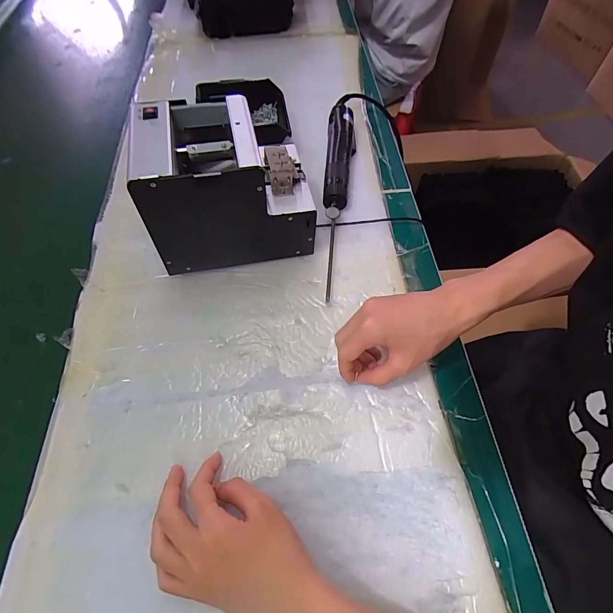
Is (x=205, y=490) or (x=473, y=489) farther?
(x=473, y=489)

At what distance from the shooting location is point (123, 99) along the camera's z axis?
690 mm

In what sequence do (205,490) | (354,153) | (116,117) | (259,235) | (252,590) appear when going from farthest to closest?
(116,117), (354,153), (259,235), (205,490), (252,590)

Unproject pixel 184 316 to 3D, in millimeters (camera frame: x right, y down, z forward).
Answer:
(-141, 12, 416)

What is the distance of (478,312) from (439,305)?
3.3 centimetres

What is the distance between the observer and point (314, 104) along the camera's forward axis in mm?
627

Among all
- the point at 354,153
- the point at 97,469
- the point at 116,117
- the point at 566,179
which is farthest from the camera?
the point at 566,179

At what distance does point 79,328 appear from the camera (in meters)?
0.408

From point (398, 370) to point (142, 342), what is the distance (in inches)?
10.86

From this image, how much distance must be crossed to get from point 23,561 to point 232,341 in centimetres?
25.0

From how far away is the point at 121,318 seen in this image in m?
0.416

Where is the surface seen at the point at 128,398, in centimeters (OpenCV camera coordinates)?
(-18.1, 9.4, 36.7)

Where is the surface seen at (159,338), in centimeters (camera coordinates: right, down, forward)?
(-16.3, 3.5, 40.2)

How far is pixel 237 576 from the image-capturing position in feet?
0.817

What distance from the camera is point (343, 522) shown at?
0.311m

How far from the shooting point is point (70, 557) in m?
0.297

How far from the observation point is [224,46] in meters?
0.738

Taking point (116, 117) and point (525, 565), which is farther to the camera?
point (116, 117)

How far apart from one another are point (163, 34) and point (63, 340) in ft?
2.340

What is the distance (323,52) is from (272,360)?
67.5cm

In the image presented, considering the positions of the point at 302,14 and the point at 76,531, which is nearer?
the point at 76,531

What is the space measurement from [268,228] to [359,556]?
325mm

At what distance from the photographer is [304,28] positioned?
779 mm
